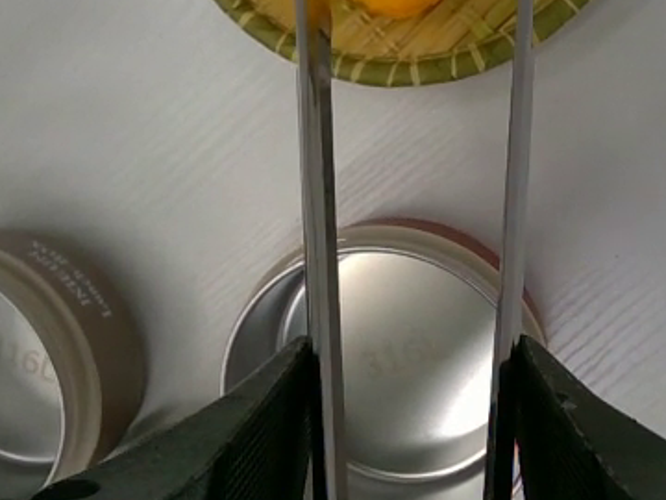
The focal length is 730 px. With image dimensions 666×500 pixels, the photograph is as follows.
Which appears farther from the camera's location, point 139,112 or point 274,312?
point 139,112

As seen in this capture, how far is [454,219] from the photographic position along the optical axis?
0.909ft

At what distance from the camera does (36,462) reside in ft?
1.112

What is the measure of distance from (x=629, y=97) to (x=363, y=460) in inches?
6.93

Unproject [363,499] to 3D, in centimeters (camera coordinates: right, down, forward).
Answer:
(1.2, 9.7, 28.1)

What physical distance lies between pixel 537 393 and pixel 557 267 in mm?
168

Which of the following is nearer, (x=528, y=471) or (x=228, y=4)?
(x=528, y=471)

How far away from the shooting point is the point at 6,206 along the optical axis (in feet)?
1.086

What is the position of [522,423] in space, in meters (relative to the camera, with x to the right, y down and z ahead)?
(0.033, 0.030, 0.123)

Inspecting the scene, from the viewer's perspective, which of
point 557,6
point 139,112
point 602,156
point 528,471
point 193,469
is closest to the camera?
point 193,469

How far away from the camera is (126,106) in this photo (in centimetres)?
30.7

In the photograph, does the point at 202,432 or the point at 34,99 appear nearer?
the point at 202,432

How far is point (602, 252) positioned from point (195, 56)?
176 millimetres

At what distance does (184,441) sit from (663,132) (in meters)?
0.218

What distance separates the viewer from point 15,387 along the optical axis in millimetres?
340

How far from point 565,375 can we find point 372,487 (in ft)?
0.617

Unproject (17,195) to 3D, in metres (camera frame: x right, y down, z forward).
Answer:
(-0.133, -0.023, 0.328)

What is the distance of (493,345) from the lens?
0.272 meters

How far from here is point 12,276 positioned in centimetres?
28.2

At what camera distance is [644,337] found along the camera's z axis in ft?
0.866

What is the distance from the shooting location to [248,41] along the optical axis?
288 millimetres

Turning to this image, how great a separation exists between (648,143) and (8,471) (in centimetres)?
30.2

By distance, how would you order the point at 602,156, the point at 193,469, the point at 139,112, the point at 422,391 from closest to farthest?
the point at 193,469, the point at 602,156, the point at 422,391, the point at 139,112
